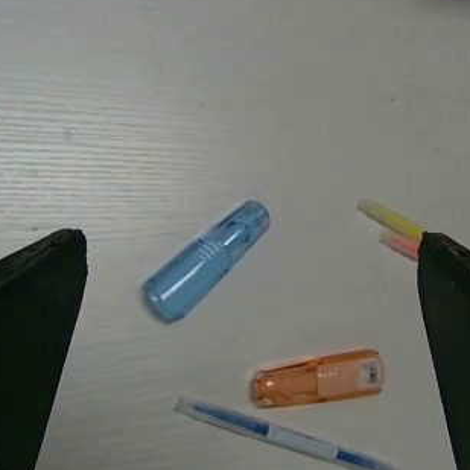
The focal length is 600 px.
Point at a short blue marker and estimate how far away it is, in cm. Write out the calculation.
Location: (207, 262)
Edge pixels: (152, 312), (260, 204)
Size in pixels = √((260 − 152)² + (312 − 204)²) = 153 px
Real size ≈ 8.7 cm
Depth = focal length × real size / size in pixels = 600 × 8.7 / 153 = 34.1 cm
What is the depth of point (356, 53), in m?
0.415
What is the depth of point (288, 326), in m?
0.356
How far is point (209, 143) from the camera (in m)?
0.352
